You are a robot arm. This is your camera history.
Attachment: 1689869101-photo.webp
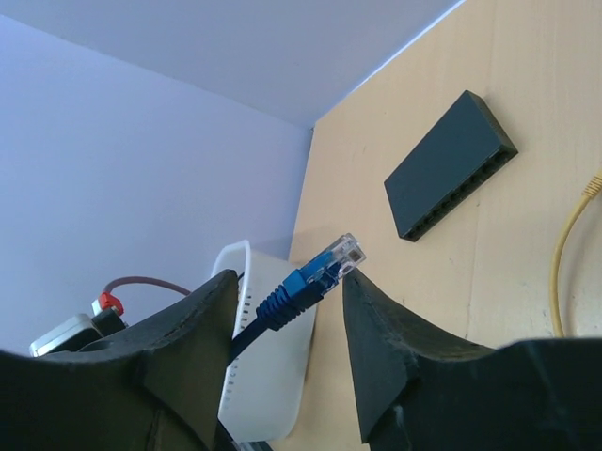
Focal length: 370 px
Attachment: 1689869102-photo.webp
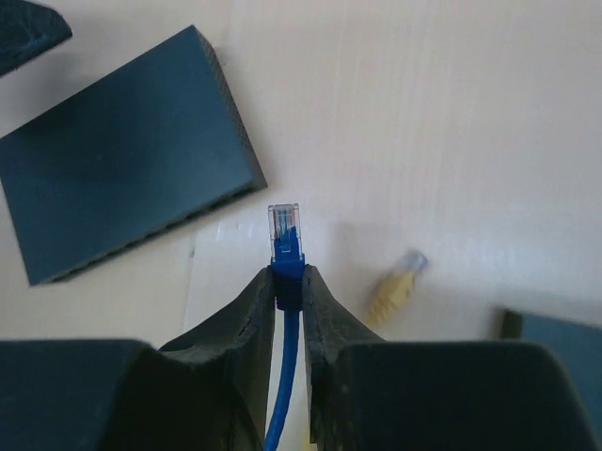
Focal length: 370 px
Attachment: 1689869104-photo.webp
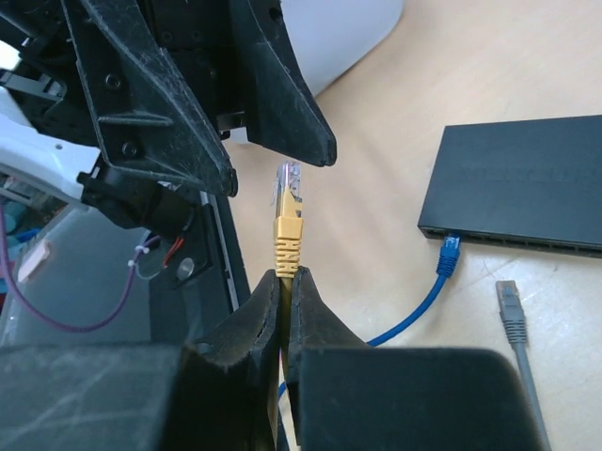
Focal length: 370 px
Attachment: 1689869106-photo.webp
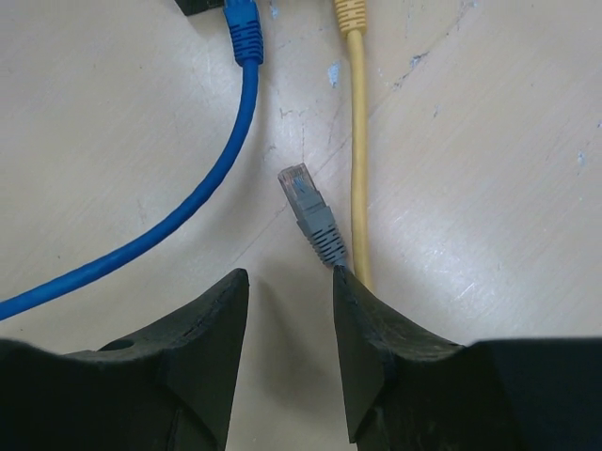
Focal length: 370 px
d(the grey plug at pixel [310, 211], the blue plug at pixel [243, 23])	3.1 inches
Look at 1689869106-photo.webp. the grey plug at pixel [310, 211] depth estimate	6.1 inches
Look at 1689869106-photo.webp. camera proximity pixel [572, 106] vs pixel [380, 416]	pixel [380, 416]
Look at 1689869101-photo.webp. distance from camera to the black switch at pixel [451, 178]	15.7 inches
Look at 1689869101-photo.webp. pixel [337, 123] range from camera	30.9 inches
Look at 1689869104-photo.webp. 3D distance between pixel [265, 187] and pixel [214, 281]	5.2 inches
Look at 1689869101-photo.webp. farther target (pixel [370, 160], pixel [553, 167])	pixel [370, 160]
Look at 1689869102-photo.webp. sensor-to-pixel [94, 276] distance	9.8 inches
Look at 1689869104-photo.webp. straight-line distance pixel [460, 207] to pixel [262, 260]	8.6 inches
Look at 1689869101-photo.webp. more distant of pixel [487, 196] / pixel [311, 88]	pixel [311, 88]
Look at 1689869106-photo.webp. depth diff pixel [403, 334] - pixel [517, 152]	-3.0 inches
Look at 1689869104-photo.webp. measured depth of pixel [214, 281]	17.5 inches
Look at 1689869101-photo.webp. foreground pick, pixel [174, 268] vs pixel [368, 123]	pixel [368, 123]
